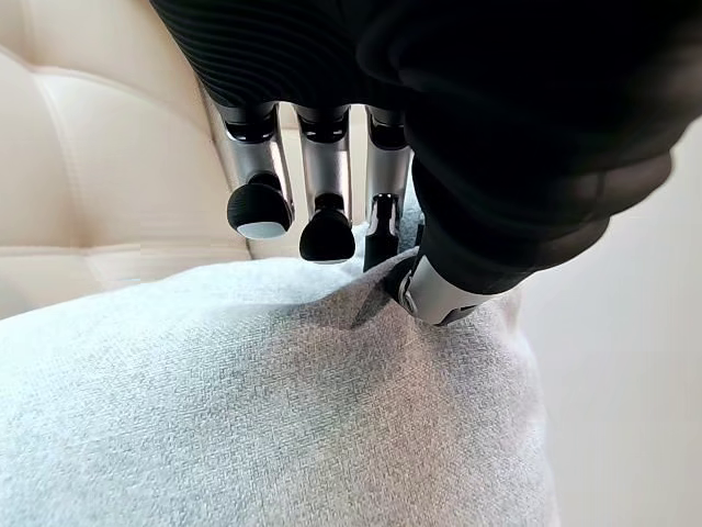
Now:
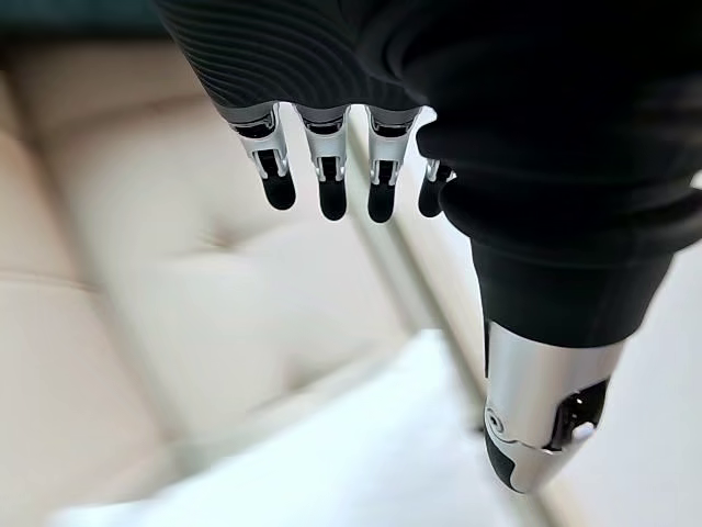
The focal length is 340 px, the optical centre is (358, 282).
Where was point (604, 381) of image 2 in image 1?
on the gripper
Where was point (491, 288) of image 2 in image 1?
on the gripper
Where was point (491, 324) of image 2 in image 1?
on the gripper
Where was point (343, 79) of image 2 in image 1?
on the gripper
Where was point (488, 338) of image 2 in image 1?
on the gripper
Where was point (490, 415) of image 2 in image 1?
on the gripper
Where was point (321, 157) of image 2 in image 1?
on the gripper
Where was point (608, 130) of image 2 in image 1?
on the gripper
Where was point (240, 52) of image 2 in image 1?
on the gripper
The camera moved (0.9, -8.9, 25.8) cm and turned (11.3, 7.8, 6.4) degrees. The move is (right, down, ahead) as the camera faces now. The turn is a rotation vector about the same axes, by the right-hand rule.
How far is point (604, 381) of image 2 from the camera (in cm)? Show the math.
In image 1: it moves with the camera, so can't triangulate
Estimated depth: about 6.3 cm
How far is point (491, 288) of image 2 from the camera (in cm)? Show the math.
In image 1: it moves with the camera, so can't triangulate
Estimated depth: about 6.3 cm
